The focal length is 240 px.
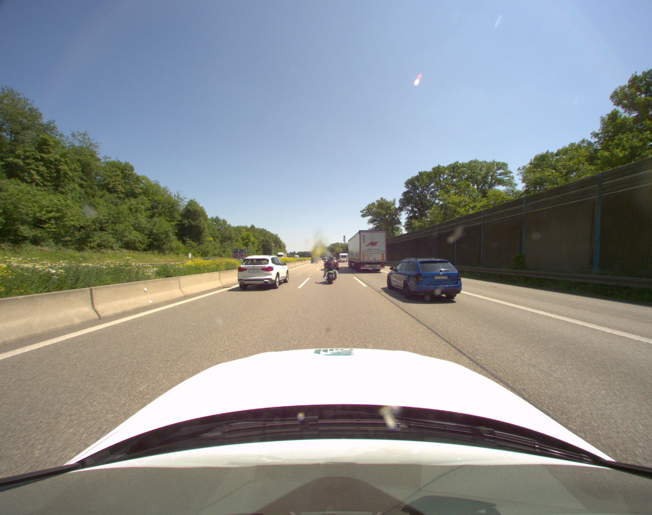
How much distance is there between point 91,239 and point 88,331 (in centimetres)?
3777

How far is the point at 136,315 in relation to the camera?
6.73 meters

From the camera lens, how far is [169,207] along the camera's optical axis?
56858 mm

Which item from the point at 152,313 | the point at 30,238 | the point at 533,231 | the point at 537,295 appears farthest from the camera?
the point at 30,238

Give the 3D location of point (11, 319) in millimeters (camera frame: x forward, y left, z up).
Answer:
(4646, 6082, -1193)

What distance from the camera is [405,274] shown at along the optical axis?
8955 mm

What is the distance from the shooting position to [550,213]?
12893 mm

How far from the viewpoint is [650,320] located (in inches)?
220

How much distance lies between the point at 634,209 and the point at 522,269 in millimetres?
5306

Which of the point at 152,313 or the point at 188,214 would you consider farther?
the point at 188,214

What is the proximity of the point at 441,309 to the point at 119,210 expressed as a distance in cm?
4905

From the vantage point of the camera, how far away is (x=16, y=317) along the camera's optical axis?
15.5ft

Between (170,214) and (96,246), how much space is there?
24839mm

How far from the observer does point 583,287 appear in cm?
1008

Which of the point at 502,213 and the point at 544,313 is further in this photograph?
the point at 502,213

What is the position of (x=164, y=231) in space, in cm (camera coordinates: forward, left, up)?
(4667, 3184, 470)

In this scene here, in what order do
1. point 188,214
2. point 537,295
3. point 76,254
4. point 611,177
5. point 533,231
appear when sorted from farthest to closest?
point 188,214
point 76,254
point 533,231
point 611,177
point 537,295

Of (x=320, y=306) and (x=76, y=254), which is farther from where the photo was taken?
(x=76, y=254)

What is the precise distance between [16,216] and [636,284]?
149 feet

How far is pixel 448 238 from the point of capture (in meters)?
24.0

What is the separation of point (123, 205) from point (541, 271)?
58.9m

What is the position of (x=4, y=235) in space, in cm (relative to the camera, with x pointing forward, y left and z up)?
(2447, 3268, 202)

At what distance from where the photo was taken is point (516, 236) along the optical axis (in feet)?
50.0
